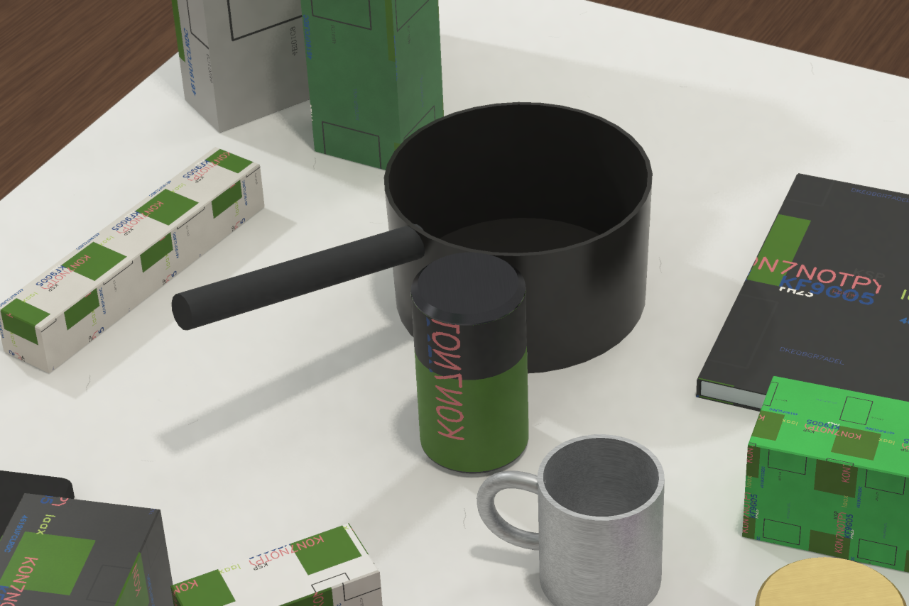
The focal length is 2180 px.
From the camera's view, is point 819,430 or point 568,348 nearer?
point 819,430

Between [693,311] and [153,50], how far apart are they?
1.598m

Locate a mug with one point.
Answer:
(586, 543)

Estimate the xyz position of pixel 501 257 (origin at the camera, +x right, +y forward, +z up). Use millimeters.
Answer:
(28, 1314, 27)

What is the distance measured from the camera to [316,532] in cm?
126.7

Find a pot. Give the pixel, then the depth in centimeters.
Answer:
[496, 206], 149.0 centimeters

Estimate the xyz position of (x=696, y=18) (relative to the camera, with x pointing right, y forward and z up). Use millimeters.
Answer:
(321, 2891, 378)

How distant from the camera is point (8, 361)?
1401mm

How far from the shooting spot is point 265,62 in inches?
62.60

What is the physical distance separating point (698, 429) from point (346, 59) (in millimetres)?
381

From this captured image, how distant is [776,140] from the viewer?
1.567m

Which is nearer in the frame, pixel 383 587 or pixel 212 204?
pixel 383 587

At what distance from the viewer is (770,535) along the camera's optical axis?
1242 mm

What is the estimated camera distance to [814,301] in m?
1.394

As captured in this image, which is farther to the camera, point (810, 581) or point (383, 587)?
point (383, 587)

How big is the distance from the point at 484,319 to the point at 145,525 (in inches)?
10.77

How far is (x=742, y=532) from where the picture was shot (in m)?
1.248

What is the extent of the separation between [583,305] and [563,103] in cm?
30.6

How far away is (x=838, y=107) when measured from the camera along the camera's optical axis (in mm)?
1597
